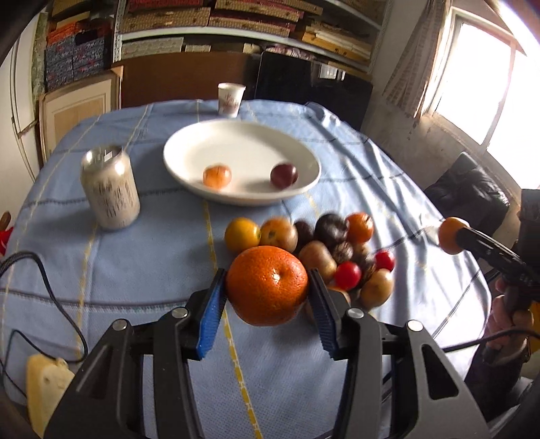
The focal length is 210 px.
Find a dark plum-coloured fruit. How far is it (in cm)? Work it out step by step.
Position in the image: (284, 175)
Edge pixels: (271, 183), (295, 167)
Apparent size = sqrt((295 - 271)^2 + (183 - 167)^2) = 29 px
Real size ≈ 4.1 cm
Depth = focal length * real size / apparent size = 210 * 4.1 / 29 = 29.7 cm
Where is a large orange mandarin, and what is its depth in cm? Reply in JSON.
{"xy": [267, 284], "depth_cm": 10.2}
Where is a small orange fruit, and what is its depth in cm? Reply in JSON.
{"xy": [217, 175], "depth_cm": 25.5}
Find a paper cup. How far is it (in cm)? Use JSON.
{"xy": [230, 99], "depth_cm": 46.1}
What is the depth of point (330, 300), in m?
0.091
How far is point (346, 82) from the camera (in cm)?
122.4
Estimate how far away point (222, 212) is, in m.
0.266
